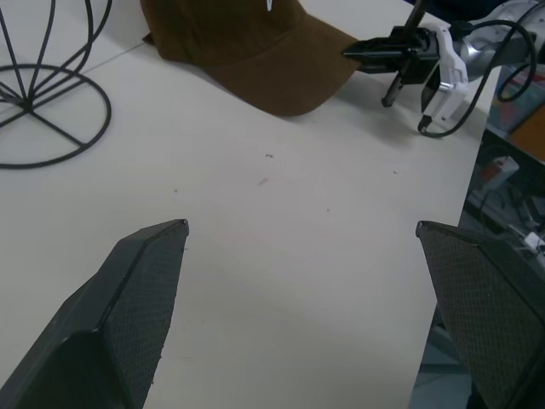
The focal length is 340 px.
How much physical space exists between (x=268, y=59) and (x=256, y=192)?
0.533ft

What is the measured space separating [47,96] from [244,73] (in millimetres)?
186

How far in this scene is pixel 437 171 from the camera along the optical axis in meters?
0.367

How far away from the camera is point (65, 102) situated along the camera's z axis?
296 mm

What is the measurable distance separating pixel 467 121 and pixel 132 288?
48.4 centimetres

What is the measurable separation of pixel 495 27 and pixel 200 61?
13.04 inches

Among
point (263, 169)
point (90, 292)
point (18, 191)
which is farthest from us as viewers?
point (263, 169)

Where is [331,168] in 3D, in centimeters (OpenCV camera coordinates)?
(5.7, -3.7, 32.9)

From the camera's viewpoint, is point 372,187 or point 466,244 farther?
point 372,187

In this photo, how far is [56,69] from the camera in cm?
31.3

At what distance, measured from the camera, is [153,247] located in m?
0.077

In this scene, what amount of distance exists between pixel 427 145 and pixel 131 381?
399 millimetres

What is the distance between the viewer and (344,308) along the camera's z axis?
24.9 cm

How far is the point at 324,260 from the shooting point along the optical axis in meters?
0.268

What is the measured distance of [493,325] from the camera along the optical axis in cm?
6.7

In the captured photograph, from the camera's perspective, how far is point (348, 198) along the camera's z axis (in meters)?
0.312

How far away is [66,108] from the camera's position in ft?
0.960

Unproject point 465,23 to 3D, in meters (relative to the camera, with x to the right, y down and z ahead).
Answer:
(0.220, -0.210, 0.380)

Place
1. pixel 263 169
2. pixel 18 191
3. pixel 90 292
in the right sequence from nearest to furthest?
1. pixel 90 292
2. pixel 18 191
3. pixel 263 169

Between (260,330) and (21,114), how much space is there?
26.0 centimetres

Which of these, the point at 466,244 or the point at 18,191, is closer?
the point at 466,244

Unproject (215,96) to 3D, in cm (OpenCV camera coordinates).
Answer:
(-6.0, -11.4, 35.0)
